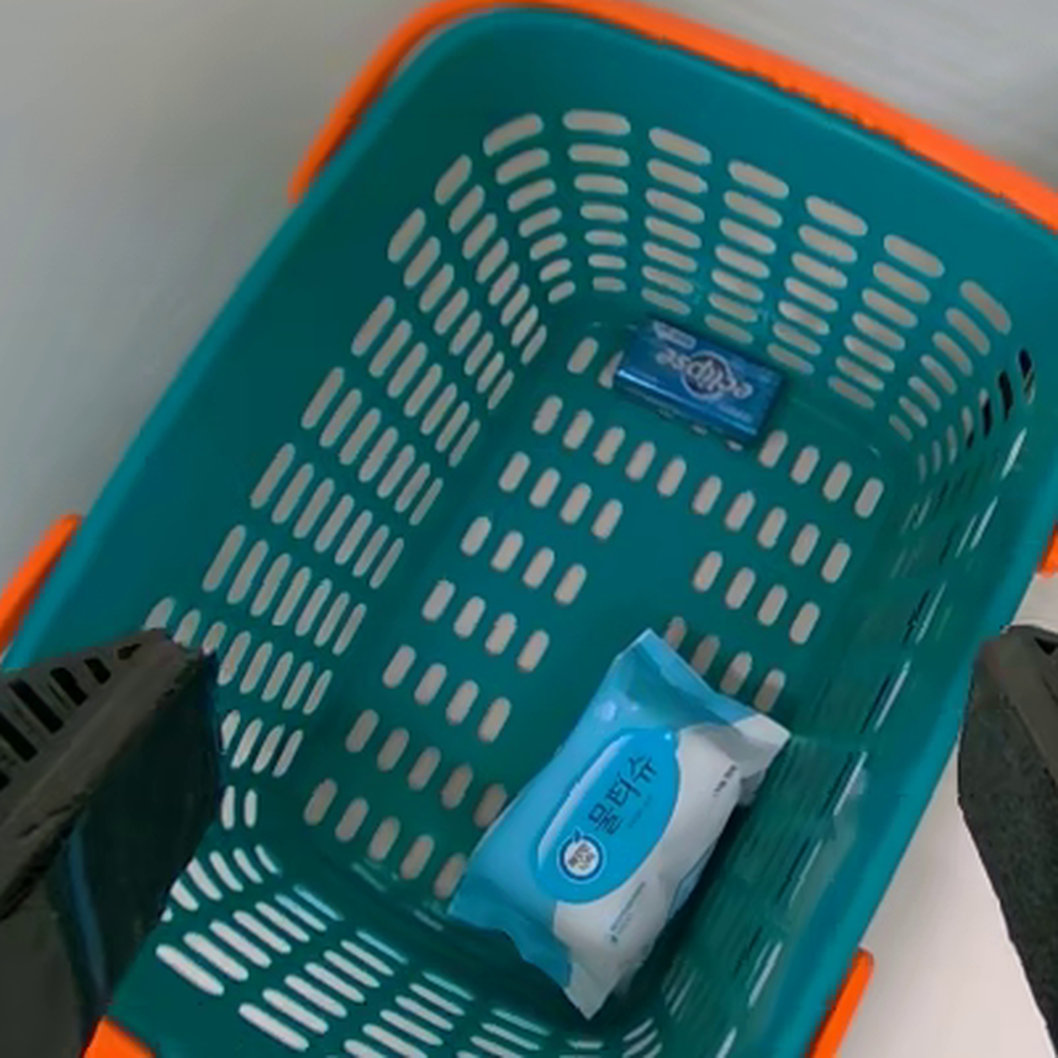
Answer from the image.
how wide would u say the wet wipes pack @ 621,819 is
approx. 8 centimeters
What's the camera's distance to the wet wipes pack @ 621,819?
approx. 43 centimeters
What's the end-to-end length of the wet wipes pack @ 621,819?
approx. 14 centimeters
